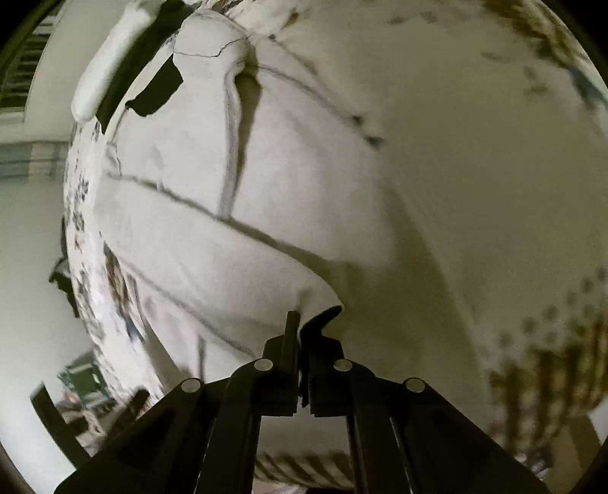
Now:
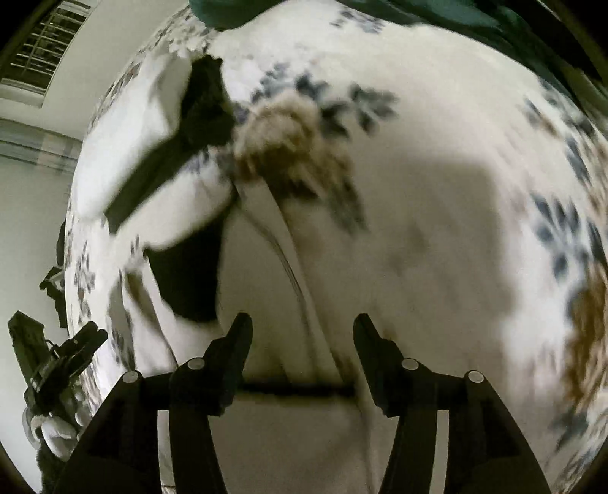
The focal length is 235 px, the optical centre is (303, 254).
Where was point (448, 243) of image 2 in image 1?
out of view
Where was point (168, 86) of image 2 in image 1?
[147, 5]
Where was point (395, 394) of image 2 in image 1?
on the gripper
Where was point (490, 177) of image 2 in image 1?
out of view
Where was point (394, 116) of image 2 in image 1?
out of view
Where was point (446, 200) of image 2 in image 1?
out of view
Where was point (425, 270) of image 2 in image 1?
out of view
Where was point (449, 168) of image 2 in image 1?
out of view
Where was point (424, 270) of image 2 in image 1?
out of view
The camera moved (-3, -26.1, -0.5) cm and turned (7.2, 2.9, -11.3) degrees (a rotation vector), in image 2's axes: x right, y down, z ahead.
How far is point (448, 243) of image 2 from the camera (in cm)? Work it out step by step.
In image 1: out of view, so can't triangulate
Estimated depth: about 14.7 cm
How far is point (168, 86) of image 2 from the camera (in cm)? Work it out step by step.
In image 1: (147, 5)
Lens distortion: too large to triangulate
Estimated depth: about 19.1 cm
